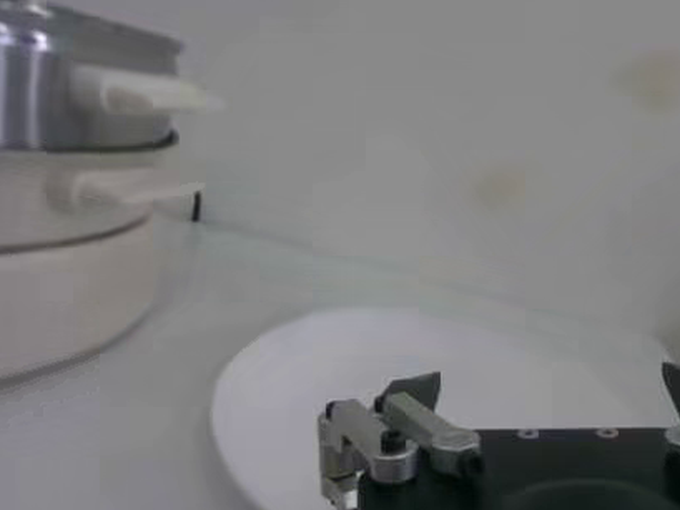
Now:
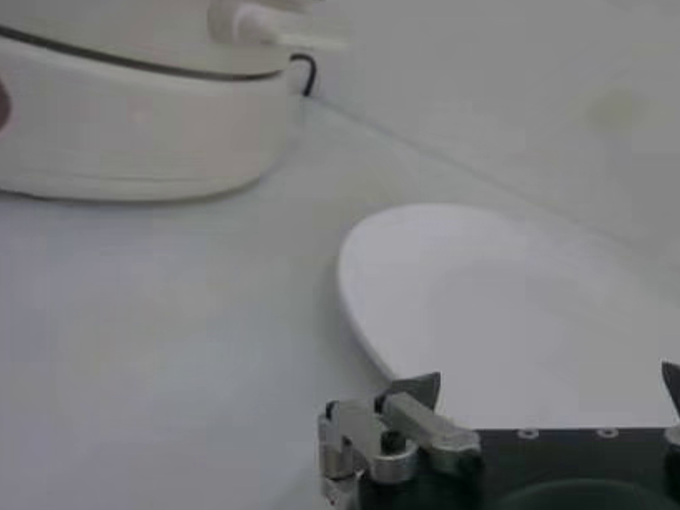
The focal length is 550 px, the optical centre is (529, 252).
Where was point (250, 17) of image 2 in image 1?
[89, 185]
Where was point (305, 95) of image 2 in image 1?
[194, 220]
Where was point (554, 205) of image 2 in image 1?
[457, 282]
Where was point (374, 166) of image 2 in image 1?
[267, 282]
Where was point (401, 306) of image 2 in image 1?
[287, 427]
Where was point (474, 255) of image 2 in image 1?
[368, 354]
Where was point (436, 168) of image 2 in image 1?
[334, 270]
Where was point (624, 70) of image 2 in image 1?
[496, 147]
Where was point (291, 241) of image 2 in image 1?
[173, 383]
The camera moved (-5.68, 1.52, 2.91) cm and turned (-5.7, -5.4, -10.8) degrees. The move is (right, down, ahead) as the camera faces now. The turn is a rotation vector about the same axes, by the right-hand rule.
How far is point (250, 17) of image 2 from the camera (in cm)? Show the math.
In image 1: (89, 185)
Lens distortion: small
Without the rotation = (89, 185) rotated by (5.7, 5.4, 10.8) degrees = (183, 61)
Parallax in x = 183 - 250 = -67 px
Pixels from centre = 183 - 529 = -346 px
Depth = (focal length * move right - pixels from centre * move ahead) / parallax = (550 * (-5.68) - (-346) * 2.91) / (-67) = (-3124 - (-1006.86)) / (-67) = -2117.14 / (-67) = 31.6 cm
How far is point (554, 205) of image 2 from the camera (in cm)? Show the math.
In image 1: (457, 282)
Lens distortion: small
Without the rotation = (457, 282) rotated by (5.7, 5.4, 10.8) degrees = (510, 218)
Parallax in x = 510 - 554 = -44 px
Pixels from centre = 510 - 529 = -19 px
Depth = (focal length * move right - pixels from centre * move ahead) / parallax = (550 * (-5.68) - (-19) * 2.91) / (-44) = (-3124 - (-55.29)) / (-44) = -3068.71 / (-44) = 69.7 cm
